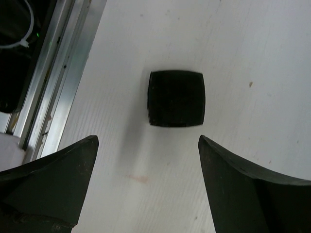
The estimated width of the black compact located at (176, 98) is 6.5 cm.
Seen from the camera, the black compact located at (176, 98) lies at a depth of 21.5 cm.
